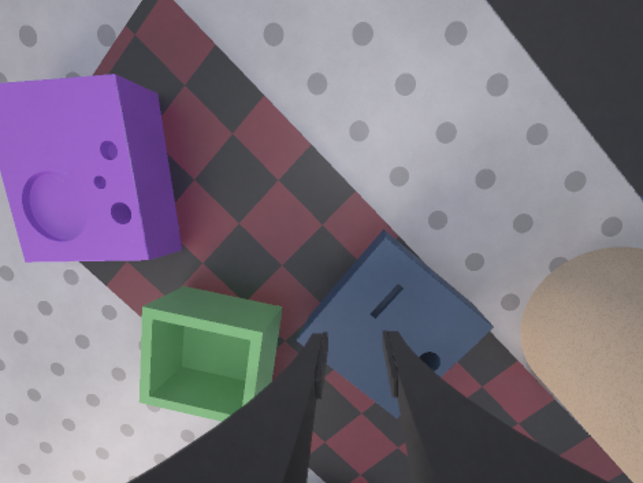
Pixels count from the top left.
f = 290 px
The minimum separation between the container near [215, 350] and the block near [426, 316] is 2.2 centimeters.
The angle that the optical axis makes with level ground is 76°.
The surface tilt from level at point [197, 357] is 0°.
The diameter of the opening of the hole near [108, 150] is 1.2 centimeters.
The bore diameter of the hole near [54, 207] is 4.6 centimeters.
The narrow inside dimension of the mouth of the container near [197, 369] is 6.0 centimeters.
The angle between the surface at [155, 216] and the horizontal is 90°.
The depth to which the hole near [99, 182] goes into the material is 0.5 centimeters.
